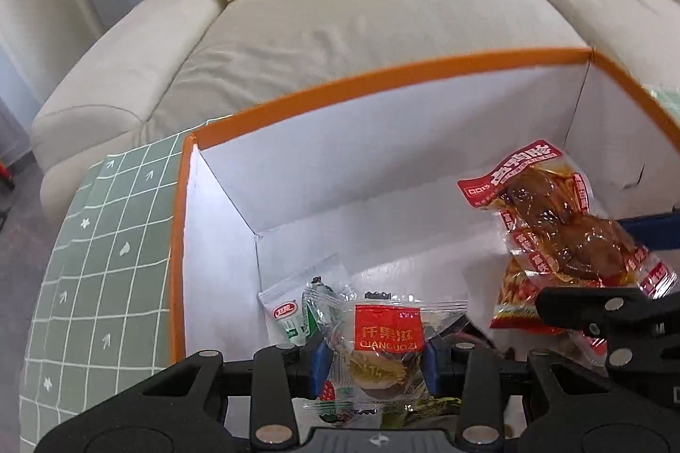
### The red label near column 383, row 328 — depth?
0.125 m

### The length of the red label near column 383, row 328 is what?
0.025 m

